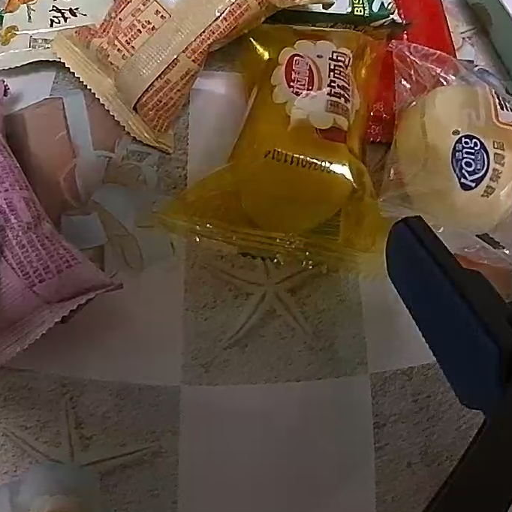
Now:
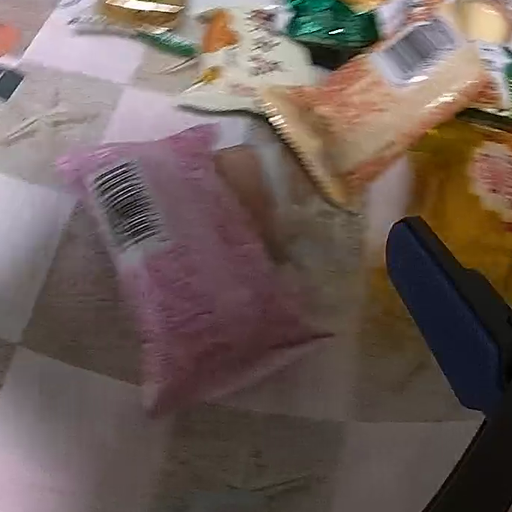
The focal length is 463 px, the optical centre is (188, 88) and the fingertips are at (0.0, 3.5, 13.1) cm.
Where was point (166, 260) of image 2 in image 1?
out of view
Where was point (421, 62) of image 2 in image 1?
out of view
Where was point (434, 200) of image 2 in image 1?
[246, 120]
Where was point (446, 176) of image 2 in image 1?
[258, 90]
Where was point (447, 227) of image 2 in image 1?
[259, 147]
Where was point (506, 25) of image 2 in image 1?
out of view
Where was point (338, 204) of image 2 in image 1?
[148, 143]
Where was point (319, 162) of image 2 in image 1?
[113, 100]
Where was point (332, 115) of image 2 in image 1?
[106, 46]
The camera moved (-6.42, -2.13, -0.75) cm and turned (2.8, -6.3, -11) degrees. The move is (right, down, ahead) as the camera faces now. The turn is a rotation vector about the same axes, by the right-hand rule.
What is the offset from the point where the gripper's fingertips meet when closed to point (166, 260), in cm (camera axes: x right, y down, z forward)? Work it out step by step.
Same point in image 1: out of view, so can't triangulate
Depth: about 13.3 cm
Right of the camera: about -0.7 cm
Down from the camera: about 5.2 cm
From the fingertips = (right, down, depth) - fingertips = (-0.7, 5.2, 13.3) - (0.0, 3.5, 13.1) = (-0.7, 1.7, 0.2) cm
Is that point where the fingertips would close? maybe
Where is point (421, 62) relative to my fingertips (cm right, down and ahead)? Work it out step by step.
Same point in image 1: out of view, so can't triangulate
Depth: about 16.6 cm
Right of the camera: about 9.2 cm
Down from the camera: about -1.0 cm
From the fingertips = (right, down, depth) - fingertips = (9.2, -1.0, 16.6) - (0.0, 3.5, 13.1) = (9.2, -4.5, 3.5) cm
Is that point where the fingertips would close? no
